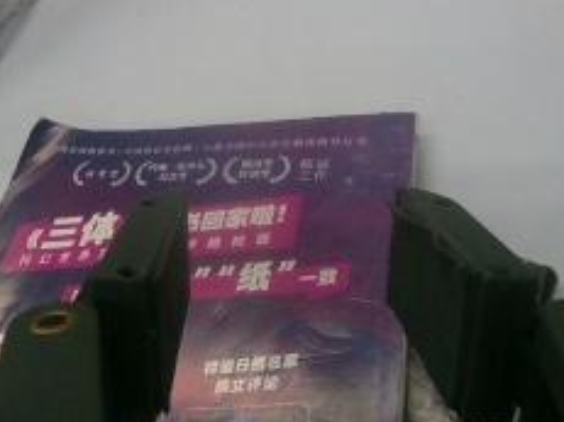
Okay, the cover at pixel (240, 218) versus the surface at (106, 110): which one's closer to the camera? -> The cover at pixel (240, 218).
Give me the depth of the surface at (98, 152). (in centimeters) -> Around 25.0 cm.
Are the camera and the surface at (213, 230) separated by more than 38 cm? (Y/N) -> N.
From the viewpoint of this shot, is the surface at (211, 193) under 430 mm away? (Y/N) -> Y.
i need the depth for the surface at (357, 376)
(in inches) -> Around 6.4 in.
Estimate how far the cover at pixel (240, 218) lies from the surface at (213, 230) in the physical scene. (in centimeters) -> Around 1.2 cm.
